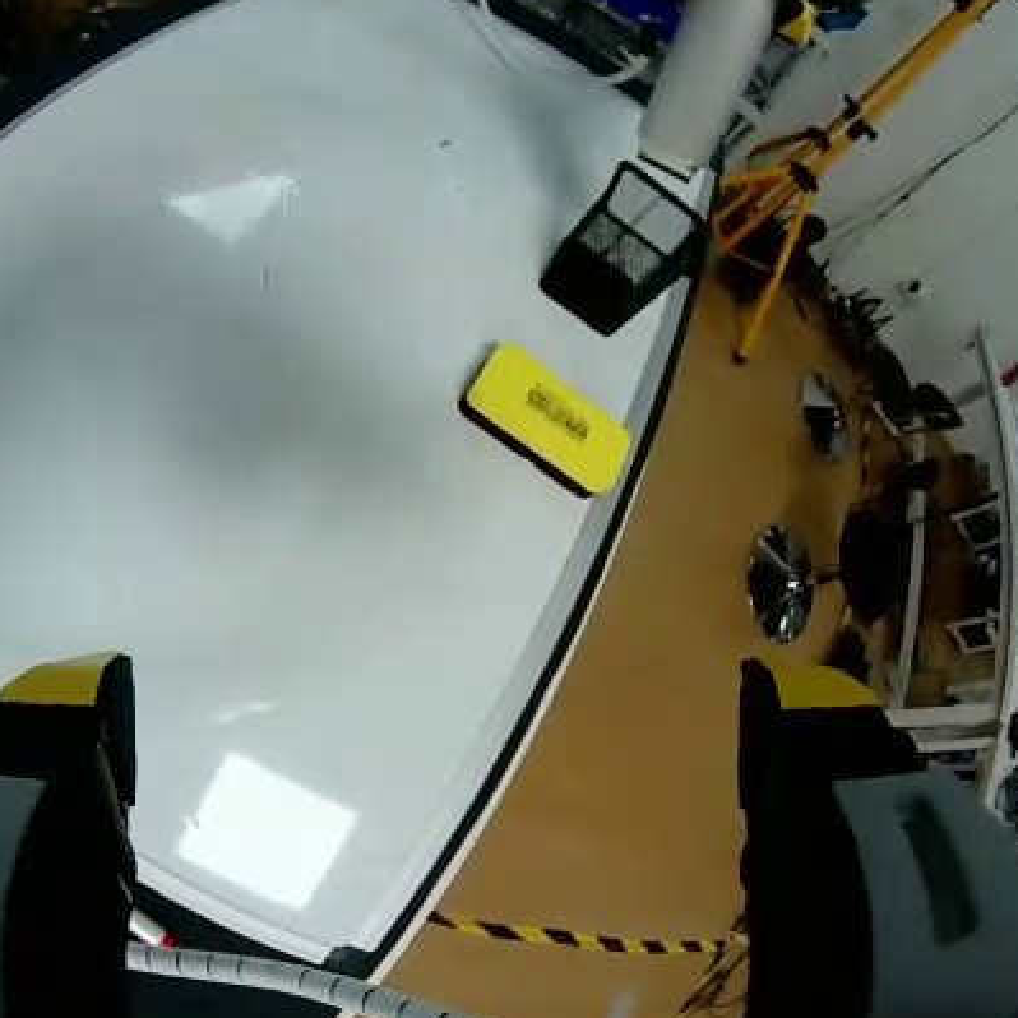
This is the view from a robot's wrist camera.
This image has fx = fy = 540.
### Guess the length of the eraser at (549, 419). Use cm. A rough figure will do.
Approximately 11 centimeters.

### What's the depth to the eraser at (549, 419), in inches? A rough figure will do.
Approximately 13 inches.

